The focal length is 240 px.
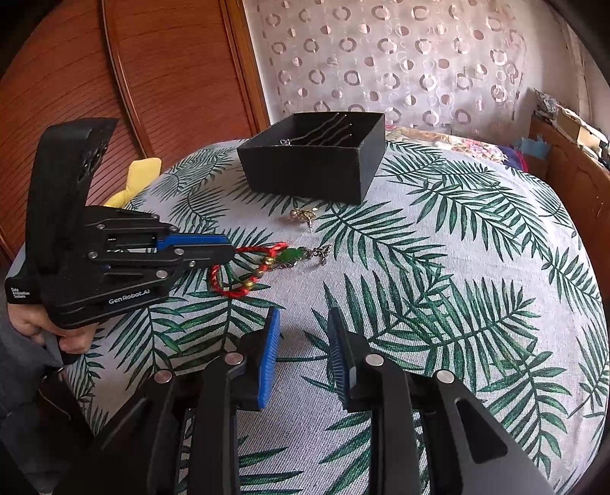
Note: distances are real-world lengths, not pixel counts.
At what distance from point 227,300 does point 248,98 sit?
1416 mm

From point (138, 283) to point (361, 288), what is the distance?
13.6cm

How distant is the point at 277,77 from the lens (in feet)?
5.745

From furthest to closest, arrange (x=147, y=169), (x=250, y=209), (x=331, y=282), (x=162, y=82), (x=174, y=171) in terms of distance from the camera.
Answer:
(x=162, y=82)
(x=147, y=169)
(x=174, y=171)
(x=250, y=209)
(x=331, y=282)

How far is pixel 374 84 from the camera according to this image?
1499mm

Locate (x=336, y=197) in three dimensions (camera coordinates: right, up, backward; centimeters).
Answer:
(3.0, 5.4, -21.0)

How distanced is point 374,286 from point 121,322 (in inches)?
8.42

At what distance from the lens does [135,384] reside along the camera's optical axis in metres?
0.117

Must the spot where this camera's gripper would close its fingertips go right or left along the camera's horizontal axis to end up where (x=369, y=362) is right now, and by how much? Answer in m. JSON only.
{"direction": "right", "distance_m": 0.022}

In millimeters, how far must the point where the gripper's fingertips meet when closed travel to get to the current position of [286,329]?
15

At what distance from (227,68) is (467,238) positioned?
137.5cm

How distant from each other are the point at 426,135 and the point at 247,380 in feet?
4.507

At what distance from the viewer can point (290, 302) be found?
0.489 feet

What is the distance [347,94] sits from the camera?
165.9cm

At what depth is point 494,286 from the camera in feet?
0.404

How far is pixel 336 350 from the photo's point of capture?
91 millimetres

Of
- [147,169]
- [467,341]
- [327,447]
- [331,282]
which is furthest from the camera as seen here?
[147,169]

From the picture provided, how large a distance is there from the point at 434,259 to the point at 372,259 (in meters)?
0.047

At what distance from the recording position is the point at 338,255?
0.556ft

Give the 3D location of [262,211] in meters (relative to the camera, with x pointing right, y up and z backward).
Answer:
(-0.040, 0.045, -0.226)

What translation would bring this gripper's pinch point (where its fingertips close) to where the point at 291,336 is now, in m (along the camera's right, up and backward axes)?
(-0.009, -0.010, -0.004)

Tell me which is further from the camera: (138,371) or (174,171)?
(174,171)

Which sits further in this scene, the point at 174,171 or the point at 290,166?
the point at 174,171

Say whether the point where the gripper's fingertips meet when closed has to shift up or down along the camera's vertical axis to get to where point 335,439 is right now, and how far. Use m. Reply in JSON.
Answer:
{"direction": "down", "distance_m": 0.053}

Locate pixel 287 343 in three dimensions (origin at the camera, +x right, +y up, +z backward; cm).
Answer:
(-1.0, -5.0, -13.0)

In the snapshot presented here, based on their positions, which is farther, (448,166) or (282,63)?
(282,63)

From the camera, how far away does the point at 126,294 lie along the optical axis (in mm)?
100
